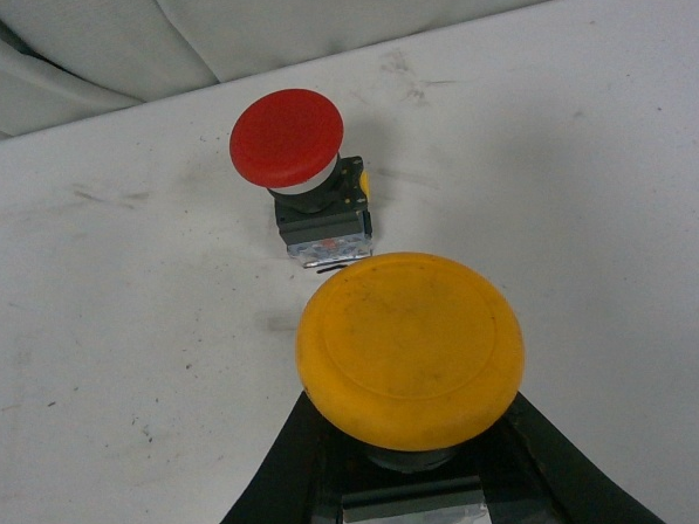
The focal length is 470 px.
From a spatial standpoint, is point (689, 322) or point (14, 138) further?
point (14, 138)

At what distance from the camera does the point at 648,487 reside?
0.155 metres

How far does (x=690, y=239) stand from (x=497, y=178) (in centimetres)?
7.9

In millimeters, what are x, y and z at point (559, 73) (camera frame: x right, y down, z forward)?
(103, -93, 229)

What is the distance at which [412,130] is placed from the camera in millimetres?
231

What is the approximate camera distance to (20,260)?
0.249 m

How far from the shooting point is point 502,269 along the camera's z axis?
194 millimetres

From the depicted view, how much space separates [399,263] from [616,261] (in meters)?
0.144

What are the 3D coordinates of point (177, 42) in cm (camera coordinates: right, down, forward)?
(-8.8, -11.2, 23.5)

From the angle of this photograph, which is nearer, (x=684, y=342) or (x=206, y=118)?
(x=684, y=342)

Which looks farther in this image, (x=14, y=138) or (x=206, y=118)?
(x=14, y=138)

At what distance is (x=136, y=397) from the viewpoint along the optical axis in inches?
7.98

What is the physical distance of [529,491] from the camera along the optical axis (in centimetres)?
6.2

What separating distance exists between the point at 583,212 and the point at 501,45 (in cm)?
10.5

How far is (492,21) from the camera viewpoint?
0.821 feet

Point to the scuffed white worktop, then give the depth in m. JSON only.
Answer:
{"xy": [111, 328], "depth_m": 0.219}

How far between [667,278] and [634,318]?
0.071ft

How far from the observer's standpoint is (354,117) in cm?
24.1
